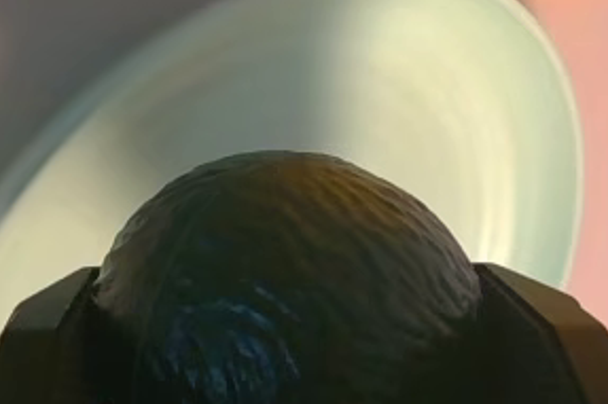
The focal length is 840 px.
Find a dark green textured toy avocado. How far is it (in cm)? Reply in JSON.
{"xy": [287, 356], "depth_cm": 9.5}
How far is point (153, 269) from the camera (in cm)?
10.3
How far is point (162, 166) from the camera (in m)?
0.165
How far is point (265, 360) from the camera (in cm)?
9.5
